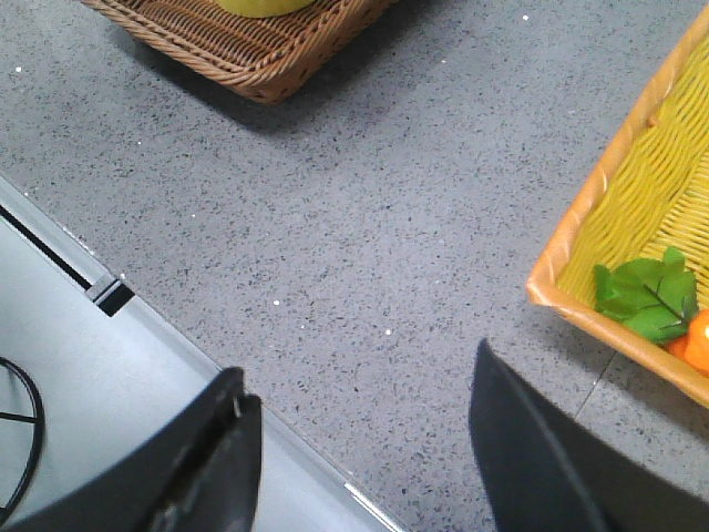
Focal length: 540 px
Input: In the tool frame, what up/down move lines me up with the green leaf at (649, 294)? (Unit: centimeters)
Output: 4.5 down
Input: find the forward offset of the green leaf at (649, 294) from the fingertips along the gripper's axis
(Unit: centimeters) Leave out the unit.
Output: 15.3
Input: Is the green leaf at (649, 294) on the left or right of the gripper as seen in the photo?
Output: right
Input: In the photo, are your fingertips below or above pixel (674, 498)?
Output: above
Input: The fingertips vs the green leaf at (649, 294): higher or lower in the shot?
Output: lower
